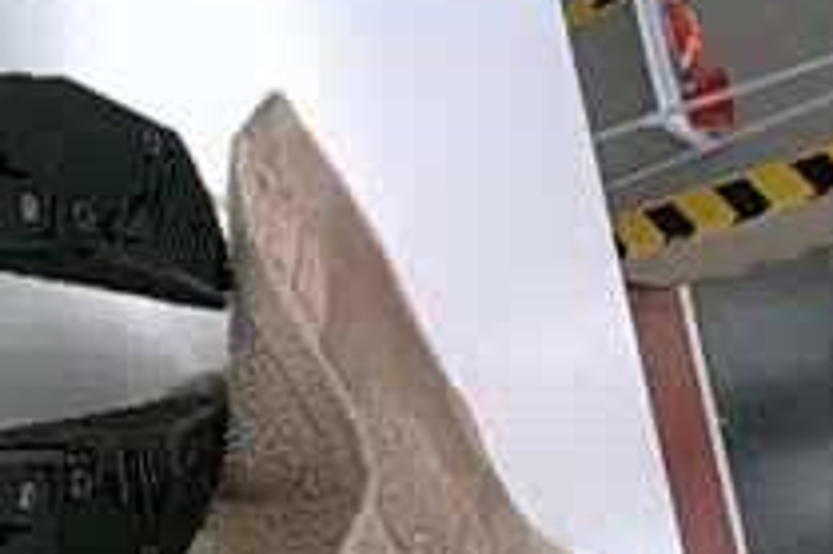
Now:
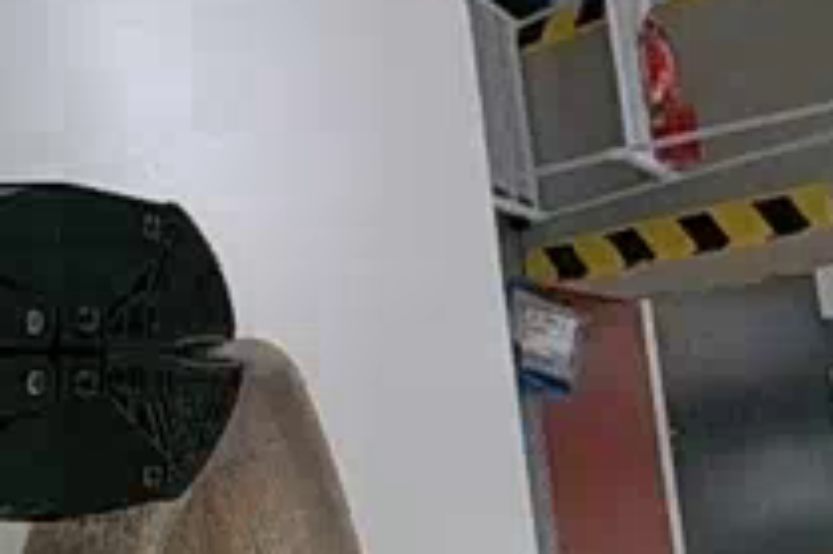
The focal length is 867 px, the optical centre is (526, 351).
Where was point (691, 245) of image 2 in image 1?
[730, 213]
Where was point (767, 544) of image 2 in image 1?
[825, 534]
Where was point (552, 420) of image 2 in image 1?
hidden
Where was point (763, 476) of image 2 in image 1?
[815, 466]
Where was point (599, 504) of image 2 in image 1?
hidden
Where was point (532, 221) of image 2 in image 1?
hidden
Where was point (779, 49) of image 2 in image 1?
[803, 7]
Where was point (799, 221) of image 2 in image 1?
out of view
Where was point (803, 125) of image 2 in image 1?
out of view
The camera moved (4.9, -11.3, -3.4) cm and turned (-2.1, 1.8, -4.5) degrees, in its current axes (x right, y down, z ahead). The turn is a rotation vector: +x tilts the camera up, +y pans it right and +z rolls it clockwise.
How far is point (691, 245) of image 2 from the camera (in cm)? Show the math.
Same point in image 1: (730, 213)
Lens distortion: small
With the camera's turn undone = (730, 213) rotated by (2.1, -1.8, 4.5) degrees = (714, 197)
Shift in y = 197 - 245 = -48 px
Pixels from centre = 197 - 351 = -154 px
Depth = (focal length * move down - pixels from centre * move ahead) / shift = (867 * (-11.3) - (-154) * (-3.4)) / (-48) = (-9797.1 - 523.6) / (-48) = -10320.7 / (-48) = 215.0 cm
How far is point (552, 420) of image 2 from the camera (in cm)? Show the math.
Same point in image 1: hidden, so can't triangulate
Estimated depth ≈ 233.6 cm
